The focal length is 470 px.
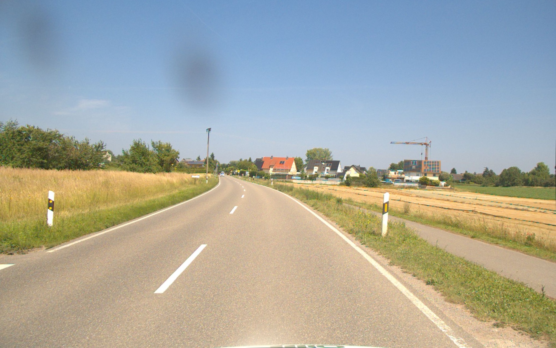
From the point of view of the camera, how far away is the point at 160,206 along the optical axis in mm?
20583

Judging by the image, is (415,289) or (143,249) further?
(143,249)

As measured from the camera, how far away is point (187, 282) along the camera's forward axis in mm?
6672

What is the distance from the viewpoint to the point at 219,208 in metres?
20.9

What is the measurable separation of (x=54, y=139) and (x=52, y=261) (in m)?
42.3

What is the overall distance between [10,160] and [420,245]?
40408 mm

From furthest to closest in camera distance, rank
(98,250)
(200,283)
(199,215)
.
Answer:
(199,215) > (98,250) > (200,283)

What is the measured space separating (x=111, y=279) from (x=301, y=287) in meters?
2.82

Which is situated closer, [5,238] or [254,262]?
[254,262]

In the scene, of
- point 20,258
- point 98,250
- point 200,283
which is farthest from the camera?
point 98,250

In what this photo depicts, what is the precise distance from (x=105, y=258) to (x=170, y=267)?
169 cm

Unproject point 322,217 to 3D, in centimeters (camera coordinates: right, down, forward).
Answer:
(143, 157, 1661)

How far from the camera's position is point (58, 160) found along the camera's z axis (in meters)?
49.5

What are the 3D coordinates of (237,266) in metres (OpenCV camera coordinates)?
(-0.75, 1.51, 7.80)

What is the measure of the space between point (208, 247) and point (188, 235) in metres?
1.98

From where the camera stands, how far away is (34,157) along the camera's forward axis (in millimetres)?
43962

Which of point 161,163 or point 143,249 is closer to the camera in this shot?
point 143,249

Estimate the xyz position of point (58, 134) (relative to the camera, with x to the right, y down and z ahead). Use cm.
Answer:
(-2225, -343, 4636)

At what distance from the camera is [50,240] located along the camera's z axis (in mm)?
10389

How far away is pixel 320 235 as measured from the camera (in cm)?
1190

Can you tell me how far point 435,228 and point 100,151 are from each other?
46145mm

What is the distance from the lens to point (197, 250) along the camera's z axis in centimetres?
944

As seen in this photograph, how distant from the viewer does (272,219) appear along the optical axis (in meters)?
15.8
